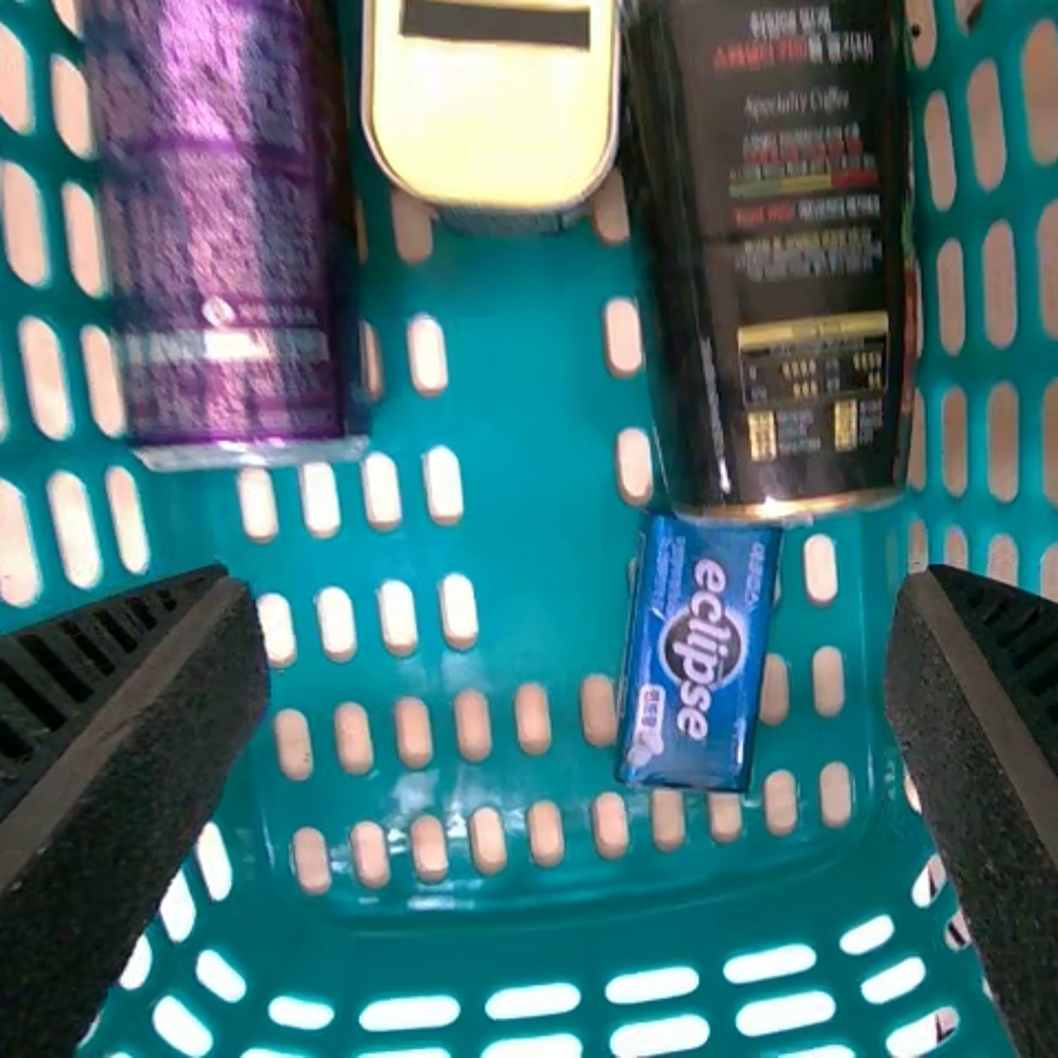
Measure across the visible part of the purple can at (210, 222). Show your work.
Real size ≈ 5.3 cm
Endpoints: (106, 230), (350, 213)
Size in the image = √((350 - 106)² + (230 - 213)²) = 245 px
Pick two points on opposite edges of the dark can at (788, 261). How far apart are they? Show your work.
Real size ≈ 5.8 cm
Endpoints: (646, 261), (904, 261)
Size in the image = 904 - 646 = 258 px
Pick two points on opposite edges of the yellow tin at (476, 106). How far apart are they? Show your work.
Real size ≈ 5.8 cm
Endpoints: (362, 106), (618, 106)
Size in the image = 618 - 362 = 256 px
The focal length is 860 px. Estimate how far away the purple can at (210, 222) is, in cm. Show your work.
Distance = focal length · real size / size in the image = 860 · 5.3 / 245 = 18.6 cm
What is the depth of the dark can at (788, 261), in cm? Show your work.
Distance = focal length · real size / size in the image = 860 · 5.8 / 258 = 19.3 cm
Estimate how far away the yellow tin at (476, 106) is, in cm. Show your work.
Distance = focal length · real size / size in the image = 860 · 5.8 / 256 = 19.5 cm
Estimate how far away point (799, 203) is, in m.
0.185
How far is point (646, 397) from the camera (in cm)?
25.3
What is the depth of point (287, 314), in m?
0.195
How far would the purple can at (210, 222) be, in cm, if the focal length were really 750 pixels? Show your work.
Distance = focal length · real size / size in the image = 750 · 5.3 / 245 = 16.2 cm
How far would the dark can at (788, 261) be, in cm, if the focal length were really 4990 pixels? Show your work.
Distance = focal length · real size / size in the image = 4990 · 5.8 / 258 = 112.2 cm
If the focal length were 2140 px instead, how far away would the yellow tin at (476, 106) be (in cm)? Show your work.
Distance = focal length · real size / size in the image = 2140 · 5.8 / 256 = 48.5 cm
